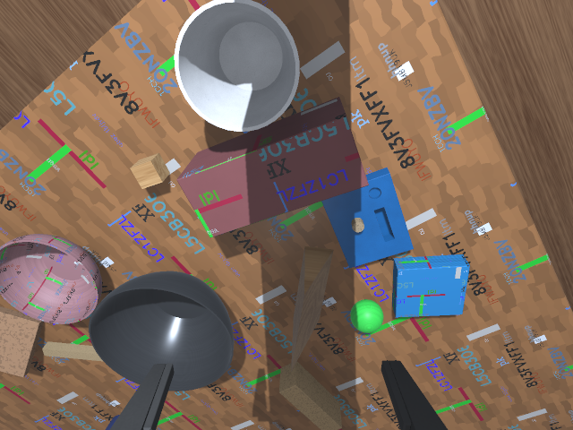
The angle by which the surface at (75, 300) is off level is 47 degrees.
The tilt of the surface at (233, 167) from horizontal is 0 degrees.
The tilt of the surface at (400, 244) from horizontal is 0 degrees.
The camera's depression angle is 61 degrees.
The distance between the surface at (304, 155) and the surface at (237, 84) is 4 inches.
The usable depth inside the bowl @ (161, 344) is 3 inches.
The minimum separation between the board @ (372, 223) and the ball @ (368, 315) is 2 inches.
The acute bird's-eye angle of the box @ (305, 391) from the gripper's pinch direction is 53 degrees.
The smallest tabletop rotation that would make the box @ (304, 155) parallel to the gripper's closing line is 22 degrees.
